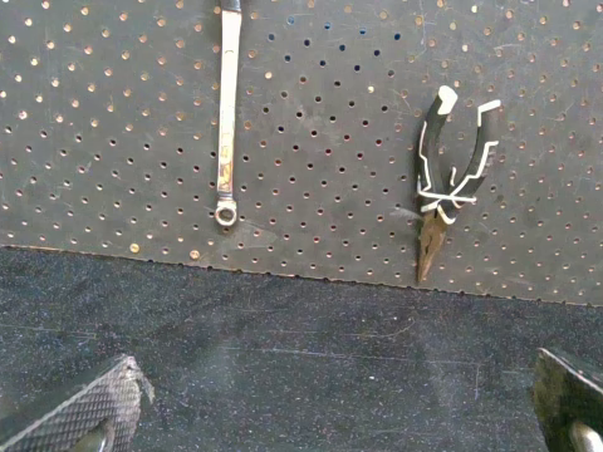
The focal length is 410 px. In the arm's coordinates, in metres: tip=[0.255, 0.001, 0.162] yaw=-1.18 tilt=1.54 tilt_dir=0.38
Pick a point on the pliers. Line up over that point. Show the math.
Pliers: at (436, 200)
Spot straight below the gripper: below the picture
Offset right in the picture ≈ 0.086 m
Offset up in the picture ≈ 0.239 m
Picture right, in the arm's axes = (cos(yaw), sin(yaw)) = (cos(-1.18), sin(-1.18)) = (0.381, -0.925)
Picture up, in the arm's axes = (-sin(yaw), cos(yaw)) = (0.925, 0.381)
Move = offset right * picture right + offset up * picture up = 0.086 * (0.381, -0.925) + 0.239 * (0.925, 0.381) = (0.254, 0.012) m
Goal = tip + move = (0.255, 0.001) + (0.254, 0.012) = (0.509, 0.013) m
Length of the move = sqrt(0.254^2 + 0.012^2) = 0.254 m
Lined up already (within 0.02 m)? 0.254 >= 0.02, so no
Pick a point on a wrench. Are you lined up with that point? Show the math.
Wrench: at (230, 102)
Spot straight below the gripper: below the picture
Offset right in the picture ≈ -0.089 m
Offset up in the picture ≈ 0.246 m
Picture right, in the arm's axes = (cos(yaw), sin(yaw)) = (cos(-1.18), sin(-1.18)) = (0.381, -0.925)
Picture up, in the arm's axes = (-sin(yaw), cos(yaw)) = (0.925, 0.381)
Move = offset right * picture right + offset up * picture up = -0.089 * (0.381, -0.925) + 0.246 * (0.925, 0.381) = (0.194, 0.176) m
Goal = tip + move = (0.255, 0.001) + (0.194, 0.176) = (0.449, 0.177) m
Length of the move = sqrt(0.194^2 + 0.176^2) = 0.262 m
Lined up (within 0.02 m)? 0.262 >= 0.02, so no
